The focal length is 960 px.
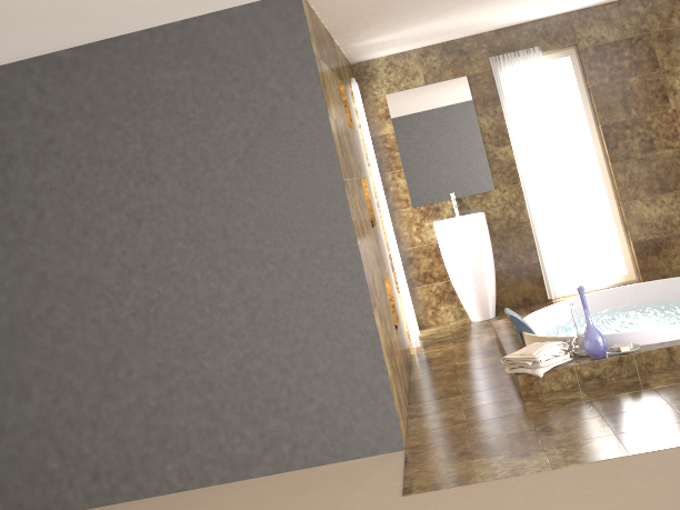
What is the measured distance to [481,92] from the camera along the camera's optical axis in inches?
349

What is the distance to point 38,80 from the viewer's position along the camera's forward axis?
5.32m

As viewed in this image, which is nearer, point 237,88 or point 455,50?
point 237,88

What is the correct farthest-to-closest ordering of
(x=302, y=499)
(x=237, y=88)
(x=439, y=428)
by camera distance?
1. (x=439, y=428)
2. (x=237, y=88)
3. (x=302, y=499)

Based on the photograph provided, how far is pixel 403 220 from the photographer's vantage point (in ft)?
29.6

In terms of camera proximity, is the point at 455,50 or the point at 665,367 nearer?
the point at 665,367

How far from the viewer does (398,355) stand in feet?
21.0

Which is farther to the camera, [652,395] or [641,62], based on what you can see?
[641,62]

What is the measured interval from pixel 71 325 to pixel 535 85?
508cm

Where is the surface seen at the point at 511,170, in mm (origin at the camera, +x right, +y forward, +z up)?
(1564, 8908, 781)

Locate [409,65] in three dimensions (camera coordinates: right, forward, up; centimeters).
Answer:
(66, 890, 177)

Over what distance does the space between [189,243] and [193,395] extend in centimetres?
81

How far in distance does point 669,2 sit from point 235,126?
5.18 meters

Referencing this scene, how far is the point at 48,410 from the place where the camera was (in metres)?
5.48

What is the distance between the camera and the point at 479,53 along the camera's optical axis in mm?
8839

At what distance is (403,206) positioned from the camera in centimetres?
902

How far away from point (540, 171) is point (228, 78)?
14.4ft

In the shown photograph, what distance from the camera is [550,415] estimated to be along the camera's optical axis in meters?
5.39

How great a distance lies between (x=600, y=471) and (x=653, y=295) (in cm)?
340

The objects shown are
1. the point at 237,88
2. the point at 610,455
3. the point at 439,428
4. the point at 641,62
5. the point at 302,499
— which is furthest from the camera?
the point at 641,62

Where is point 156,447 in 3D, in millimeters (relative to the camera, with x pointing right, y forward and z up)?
(-1000, 5437, -1016)

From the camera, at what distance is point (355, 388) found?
532 cm

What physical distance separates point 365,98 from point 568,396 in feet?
13.4
